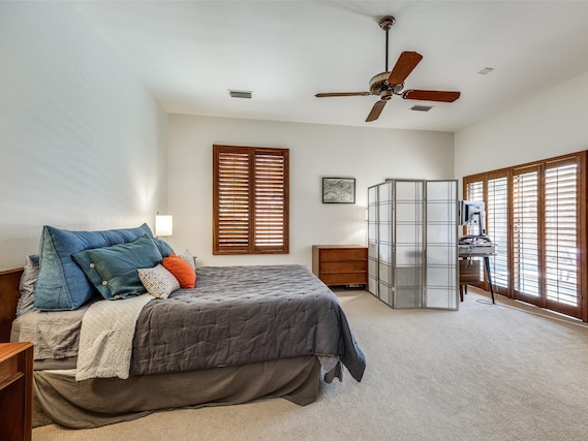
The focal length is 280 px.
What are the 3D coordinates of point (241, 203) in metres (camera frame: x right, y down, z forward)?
(-0.87, -0.28, 4.83)

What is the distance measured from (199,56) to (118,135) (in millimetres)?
1187

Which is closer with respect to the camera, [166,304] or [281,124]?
[166,304]

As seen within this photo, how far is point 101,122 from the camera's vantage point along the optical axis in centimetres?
270

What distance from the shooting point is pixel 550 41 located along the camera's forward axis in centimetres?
261

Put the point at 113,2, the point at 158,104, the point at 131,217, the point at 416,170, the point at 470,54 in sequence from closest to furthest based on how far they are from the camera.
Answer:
the point at 113,2
the point at 470,54
the point at 131,217
the point at 158,104
the point at 416,170

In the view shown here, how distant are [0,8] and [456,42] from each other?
135 inches

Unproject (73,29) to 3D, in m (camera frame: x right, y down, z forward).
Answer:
(-1.74, -1.52, 2.35)

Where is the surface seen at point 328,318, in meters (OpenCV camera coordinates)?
(0.23, 0.66, 1.90)

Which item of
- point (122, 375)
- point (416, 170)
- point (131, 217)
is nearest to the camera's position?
point (122, 375)

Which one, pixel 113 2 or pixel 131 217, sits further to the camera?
pixel 131 217

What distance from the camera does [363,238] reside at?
5.19 meters

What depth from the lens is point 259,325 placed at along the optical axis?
1.84 metres

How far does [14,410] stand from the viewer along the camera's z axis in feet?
3.91

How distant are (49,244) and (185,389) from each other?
1.21m

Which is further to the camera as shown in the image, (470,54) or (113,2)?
(470,54)

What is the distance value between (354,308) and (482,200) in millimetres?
3027

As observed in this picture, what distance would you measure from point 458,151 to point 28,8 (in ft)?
19.5

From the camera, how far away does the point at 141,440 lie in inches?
63.7

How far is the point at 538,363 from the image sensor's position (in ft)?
7.51

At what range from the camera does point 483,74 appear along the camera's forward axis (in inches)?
129

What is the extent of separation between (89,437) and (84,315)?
0.67 metres

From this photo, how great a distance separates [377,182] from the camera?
17.0 feet
